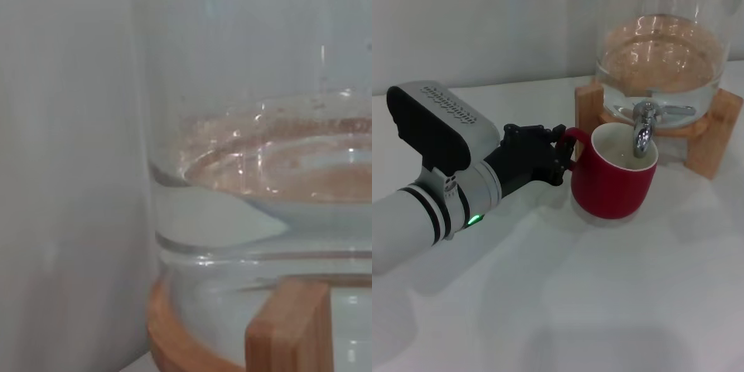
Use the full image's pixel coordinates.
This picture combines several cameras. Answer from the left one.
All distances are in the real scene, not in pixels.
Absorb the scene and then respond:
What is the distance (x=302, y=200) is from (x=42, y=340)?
21.1 cm

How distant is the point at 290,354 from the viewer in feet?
0.620

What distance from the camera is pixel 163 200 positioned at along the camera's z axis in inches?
10.30

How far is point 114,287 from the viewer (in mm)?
433

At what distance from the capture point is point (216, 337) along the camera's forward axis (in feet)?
0.839

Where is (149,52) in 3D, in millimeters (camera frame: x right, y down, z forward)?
(-19, -69, 394)

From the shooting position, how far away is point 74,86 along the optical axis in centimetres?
38.4

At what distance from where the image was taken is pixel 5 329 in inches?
14.69

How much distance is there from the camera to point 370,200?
22.2cm

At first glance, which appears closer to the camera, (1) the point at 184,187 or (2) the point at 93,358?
(1) the point at 184,187

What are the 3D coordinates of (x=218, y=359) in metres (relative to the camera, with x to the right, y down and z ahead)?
(0.011, 0.057, 0.252)

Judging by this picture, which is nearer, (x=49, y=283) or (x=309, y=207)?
(x=309, y=207)

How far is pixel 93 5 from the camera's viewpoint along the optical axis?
1.263ft

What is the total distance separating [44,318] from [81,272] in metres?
0.032

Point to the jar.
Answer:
(344, 126)

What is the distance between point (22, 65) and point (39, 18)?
0.079ft

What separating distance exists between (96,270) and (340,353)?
0.210 meters
